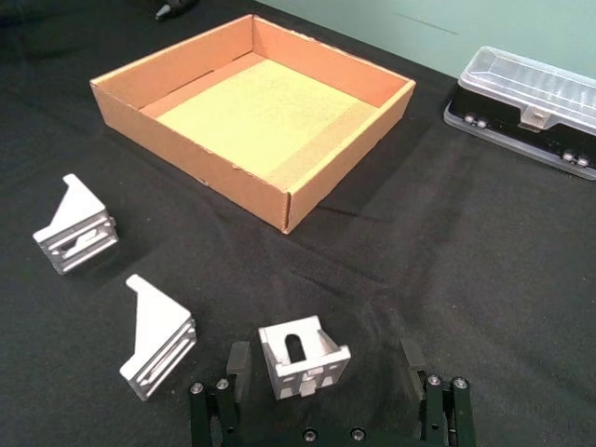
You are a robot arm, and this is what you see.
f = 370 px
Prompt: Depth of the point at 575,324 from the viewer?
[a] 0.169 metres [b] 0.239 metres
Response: b

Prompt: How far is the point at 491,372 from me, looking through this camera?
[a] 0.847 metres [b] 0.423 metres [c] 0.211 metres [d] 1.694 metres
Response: c

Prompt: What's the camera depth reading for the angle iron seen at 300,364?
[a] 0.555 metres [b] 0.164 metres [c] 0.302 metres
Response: b

